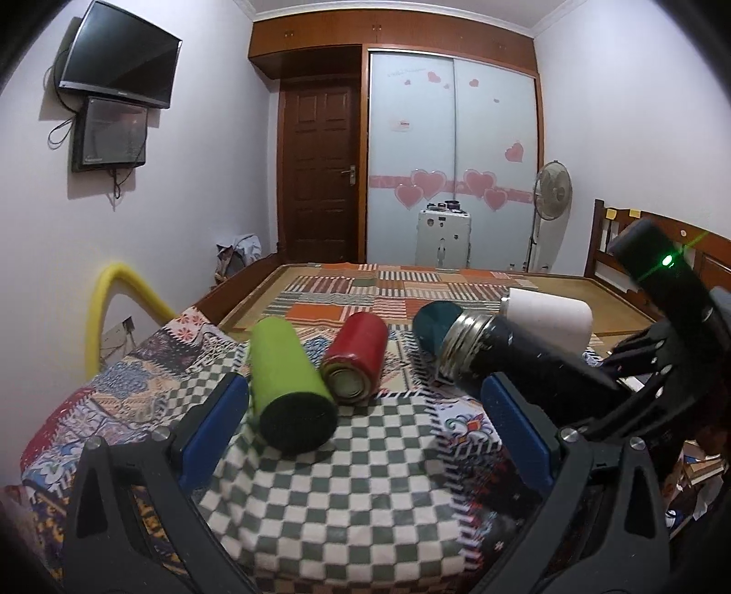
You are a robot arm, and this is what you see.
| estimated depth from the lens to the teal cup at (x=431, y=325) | 318 millimeters |
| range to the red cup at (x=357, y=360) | 253 millimeters |
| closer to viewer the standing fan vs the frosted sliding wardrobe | the standing fan |
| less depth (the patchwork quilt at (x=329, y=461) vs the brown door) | the patchwork quilt |
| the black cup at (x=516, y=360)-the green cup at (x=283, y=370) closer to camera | the black cup |
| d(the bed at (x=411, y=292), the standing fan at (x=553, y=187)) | 1388 millimeters |
